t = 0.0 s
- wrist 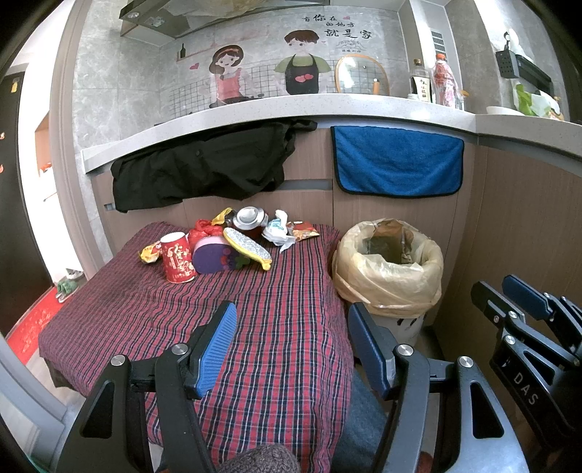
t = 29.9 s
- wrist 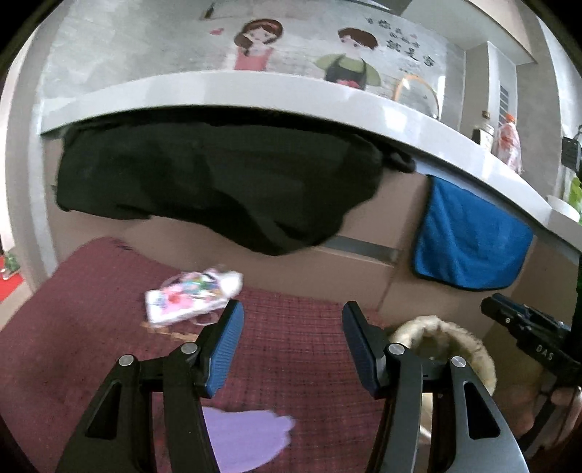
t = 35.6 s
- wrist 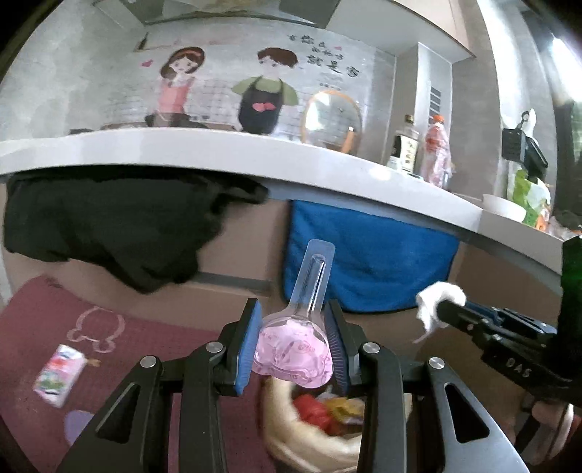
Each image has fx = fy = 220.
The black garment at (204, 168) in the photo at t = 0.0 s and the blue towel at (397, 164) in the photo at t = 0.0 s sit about 0.478m from each other.
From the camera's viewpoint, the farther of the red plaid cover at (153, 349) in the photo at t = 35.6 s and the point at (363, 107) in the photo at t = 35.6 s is the point at (363, 107) in the photo at t = 35.6 s.
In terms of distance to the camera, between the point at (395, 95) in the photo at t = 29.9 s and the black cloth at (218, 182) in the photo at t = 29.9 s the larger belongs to the point at (395, 95) in the photo at t = 29.9 s.
